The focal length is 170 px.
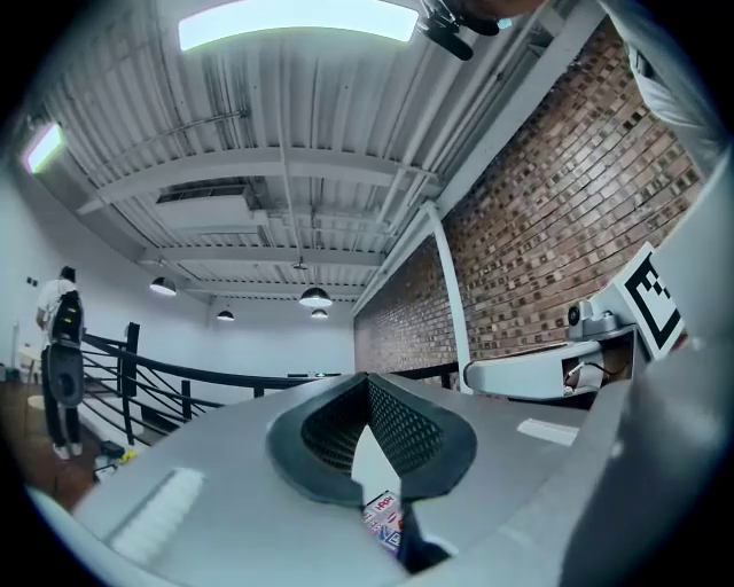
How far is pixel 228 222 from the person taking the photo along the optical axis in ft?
5.812

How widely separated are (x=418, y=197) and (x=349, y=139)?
3.224ft

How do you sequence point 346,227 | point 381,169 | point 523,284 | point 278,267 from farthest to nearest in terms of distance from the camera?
point 278,267 → point 346,227 → point 381,169 → point 523,284

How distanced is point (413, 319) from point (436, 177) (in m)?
1.688

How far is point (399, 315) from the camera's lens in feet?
8.824

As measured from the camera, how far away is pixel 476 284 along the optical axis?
1262 millimetres

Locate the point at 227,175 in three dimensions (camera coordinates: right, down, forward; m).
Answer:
(-1.366, -1.127, 1.219)

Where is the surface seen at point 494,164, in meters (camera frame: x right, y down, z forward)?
(0.967, -0.974, 0.970)

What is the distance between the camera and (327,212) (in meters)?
2.196

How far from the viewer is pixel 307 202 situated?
2108 mm

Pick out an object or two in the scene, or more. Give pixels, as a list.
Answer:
- printed page (384, 521)

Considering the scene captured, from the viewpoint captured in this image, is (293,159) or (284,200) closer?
(293,159)

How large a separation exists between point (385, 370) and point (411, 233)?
2.509 metres

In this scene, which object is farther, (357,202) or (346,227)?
(346,227)

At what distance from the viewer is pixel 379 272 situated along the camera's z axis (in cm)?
323.8

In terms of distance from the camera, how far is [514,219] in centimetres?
90.4

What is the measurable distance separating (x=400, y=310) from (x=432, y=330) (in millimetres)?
881

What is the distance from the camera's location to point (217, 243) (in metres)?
2.634
